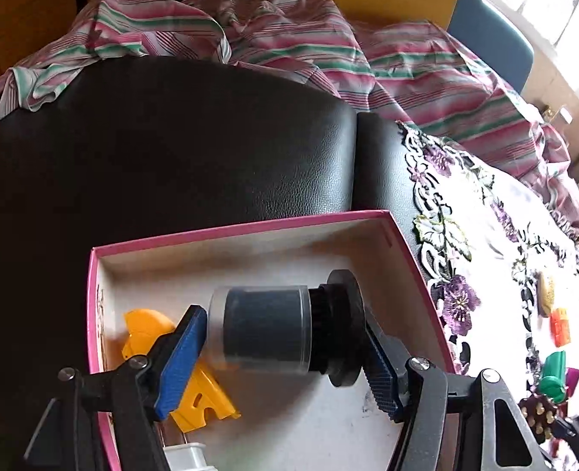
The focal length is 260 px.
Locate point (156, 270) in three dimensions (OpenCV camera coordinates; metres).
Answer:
(-0.078, 0.021, 0.139)

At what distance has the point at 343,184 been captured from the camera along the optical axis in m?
0.229

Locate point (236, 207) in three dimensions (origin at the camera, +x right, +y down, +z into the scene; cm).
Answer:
(-3.9, -2.0, 19.1)

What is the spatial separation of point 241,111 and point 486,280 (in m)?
0.308

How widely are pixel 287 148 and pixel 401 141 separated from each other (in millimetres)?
150

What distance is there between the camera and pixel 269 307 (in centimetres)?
10.6

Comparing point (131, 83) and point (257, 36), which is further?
point (257, 36)

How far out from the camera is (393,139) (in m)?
0.284

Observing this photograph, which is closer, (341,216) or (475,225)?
(341,216)

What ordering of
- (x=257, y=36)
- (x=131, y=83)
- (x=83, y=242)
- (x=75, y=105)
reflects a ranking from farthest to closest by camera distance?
(x=257, y=36) → (x=131, y=83) → (x=75, y=105) → (x=83, y=242)

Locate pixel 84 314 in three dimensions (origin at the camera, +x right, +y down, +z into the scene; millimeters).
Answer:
(-130, 50, 125)

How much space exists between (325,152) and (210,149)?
108 mm

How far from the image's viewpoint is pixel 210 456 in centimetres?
9.9

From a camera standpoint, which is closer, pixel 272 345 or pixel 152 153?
pixel 272 345

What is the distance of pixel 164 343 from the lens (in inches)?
3.16

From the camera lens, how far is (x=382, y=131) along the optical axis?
0.291m

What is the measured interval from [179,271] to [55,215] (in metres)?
0.128

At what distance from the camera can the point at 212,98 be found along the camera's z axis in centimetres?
25.6

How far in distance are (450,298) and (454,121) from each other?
0.439 meters

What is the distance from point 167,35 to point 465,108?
596 millimetres

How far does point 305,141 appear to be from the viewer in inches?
9.75

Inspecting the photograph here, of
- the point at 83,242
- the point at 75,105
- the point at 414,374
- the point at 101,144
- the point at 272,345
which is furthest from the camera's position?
the point at 75,105

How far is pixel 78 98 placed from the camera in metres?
0.221
